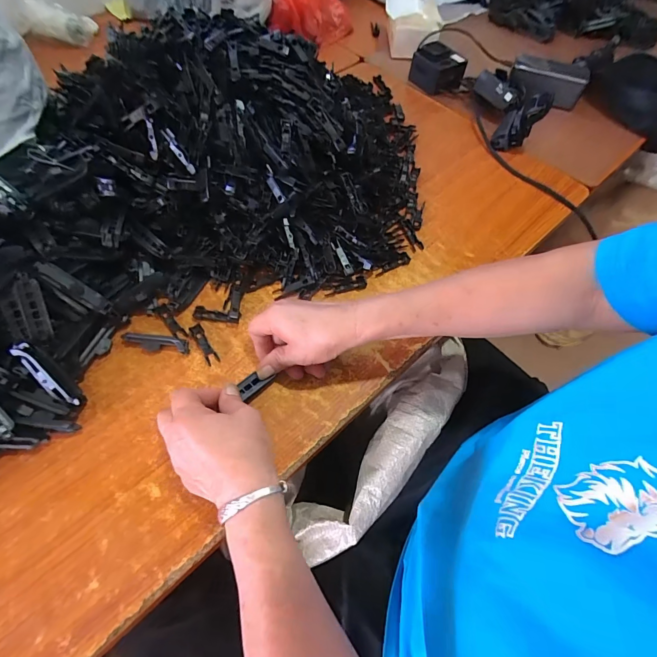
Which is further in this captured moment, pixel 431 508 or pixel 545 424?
pixel 431 508

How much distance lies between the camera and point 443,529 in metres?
0.316

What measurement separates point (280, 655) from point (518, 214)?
572 millimetres

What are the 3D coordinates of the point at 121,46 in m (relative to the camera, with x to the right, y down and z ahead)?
(-0.239, -0.325, 0.406)

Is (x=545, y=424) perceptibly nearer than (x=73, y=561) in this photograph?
Yes

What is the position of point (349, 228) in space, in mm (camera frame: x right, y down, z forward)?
(28, -131, 459)

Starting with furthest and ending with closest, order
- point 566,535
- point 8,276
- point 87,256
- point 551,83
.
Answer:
point 551,83
point 87,256
point 8,276
point 566,535

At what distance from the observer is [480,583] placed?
0.214m

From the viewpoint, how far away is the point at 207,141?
40.8cm

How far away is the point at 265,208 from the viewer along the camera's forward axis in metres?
0.430

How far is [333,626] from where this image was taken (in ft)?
0.747

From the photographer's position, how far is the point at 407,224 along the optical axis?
49.6 centimetres

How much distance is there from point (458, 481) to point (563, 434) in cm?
12.3

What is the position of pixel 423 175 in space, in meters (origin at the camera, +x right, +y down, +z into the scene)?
(0.149, -0.239, 0.551)

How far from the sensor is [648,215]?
2.599 ft

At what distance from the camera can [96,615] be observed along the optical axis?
0.931ft

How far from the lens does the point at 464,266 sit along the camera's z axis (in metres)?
0.475

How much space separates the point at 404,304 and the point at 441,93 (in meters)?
0.551

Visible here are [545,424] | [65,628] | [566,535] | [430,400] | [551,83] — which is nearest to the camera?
[566,535]

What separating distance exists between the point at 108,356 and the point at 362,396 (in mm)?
283

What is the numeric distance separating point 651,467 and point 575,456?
40 millimetres

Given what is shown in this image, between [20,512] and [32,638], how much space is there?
0.099 m

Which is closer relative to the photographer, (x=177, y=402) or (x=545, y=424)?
(x=545, y=424)
